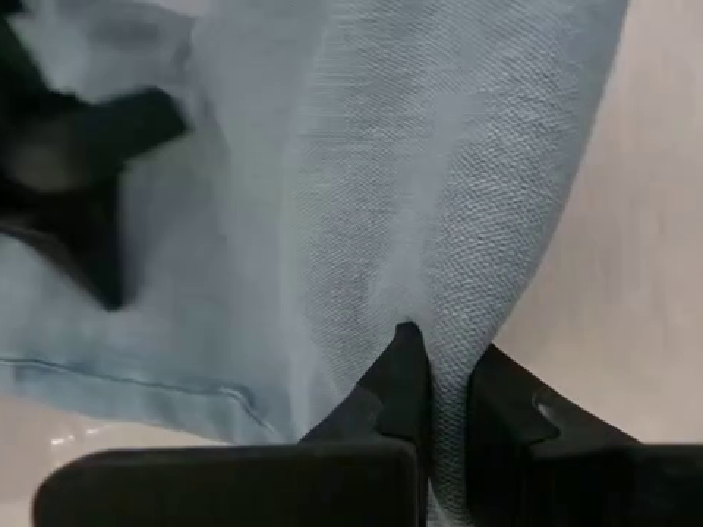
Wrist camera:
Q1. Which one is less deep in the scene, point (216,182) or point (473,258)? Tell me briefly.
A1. Closer: point (473,258)

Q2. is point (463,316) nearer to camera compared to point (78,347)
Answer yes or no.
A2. Yes.

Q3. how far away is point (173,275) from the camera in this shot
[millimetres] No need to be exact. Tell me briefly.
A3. Depth: 266 millimeters.

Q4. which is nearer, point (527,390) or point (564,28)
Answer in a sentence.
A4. That's point (527,390).

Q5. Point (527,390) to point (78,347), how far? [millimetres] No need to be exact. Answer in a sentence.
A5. It comes to 282 millimeters.

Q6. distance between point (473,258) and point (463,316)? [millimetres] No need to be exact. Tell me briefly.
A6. Just about 11 millimeters.

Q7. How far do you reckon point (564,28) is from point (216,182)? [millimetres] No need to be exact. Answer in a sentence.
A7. It comes to 201 millimeters.

